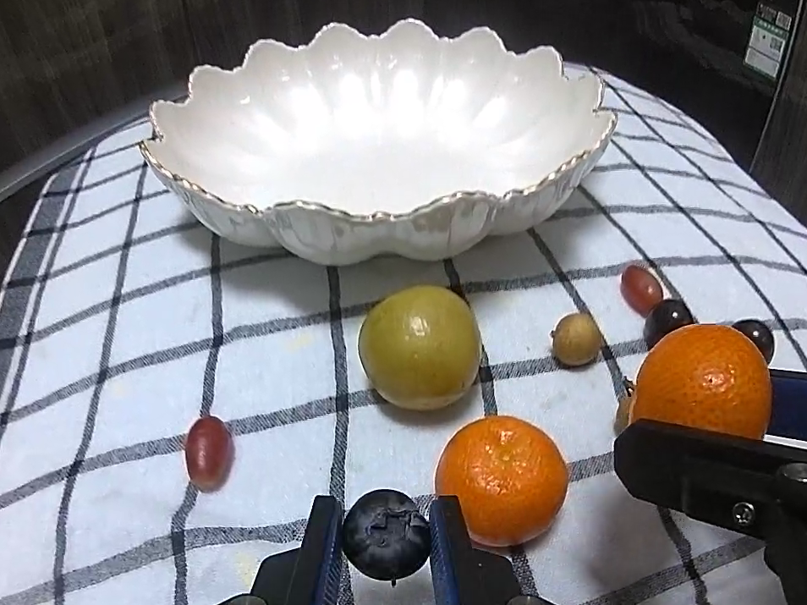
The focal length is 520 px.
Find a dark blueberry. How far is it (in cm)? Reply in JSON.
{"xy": [383, 538], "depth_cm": 11.5}
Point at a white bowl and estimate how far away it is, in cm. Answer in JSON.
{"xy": [412, 141], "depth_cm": 34.8}
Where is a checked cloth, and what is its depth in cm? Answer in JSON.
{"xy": [129, 325], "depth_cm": 25.4}
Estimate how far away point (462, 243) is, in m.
0.23
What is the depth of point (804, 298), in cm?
24.1
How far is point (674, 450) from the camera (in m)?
0.10
